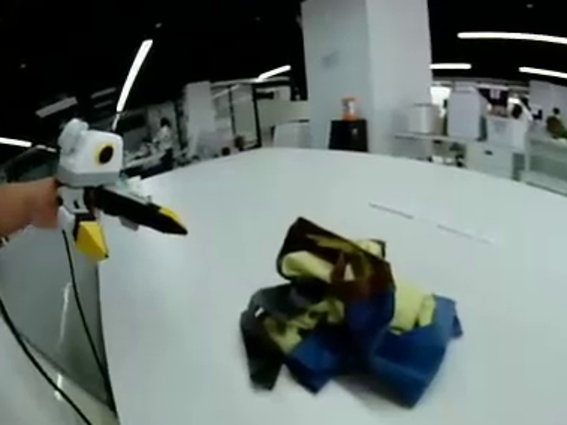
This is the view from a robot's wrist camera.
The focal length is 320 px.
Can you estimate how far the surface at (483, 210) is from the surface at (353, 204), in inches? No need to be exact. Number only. 12
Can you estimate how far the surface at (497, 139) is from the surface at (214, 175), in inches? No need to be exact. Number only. 83
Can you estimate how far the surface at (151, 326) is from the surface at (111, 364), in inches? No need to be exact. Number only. 3
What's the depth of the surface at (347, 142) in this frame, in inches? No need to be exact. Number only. 116
